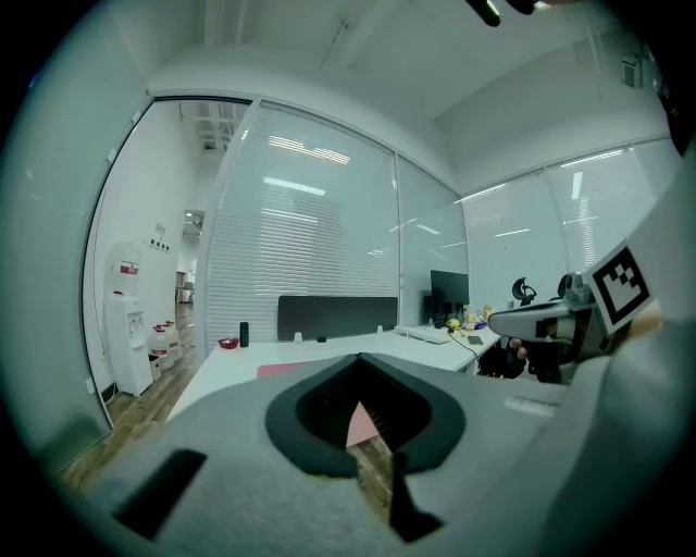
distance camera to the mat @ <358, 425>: 30.0 cm
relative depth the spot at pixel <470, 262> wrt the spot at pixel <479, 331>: 77.9 cm
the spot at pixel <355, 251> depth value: 104.9 cm
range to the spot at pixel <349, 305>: 97.0 cm
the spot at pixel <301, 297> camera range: 84.2 cm
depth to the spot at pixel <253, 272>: 77.0 cm
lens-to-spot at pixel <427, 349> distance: 73.9 cm
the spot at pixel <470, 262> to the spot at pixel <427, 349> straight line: 155.5 cm
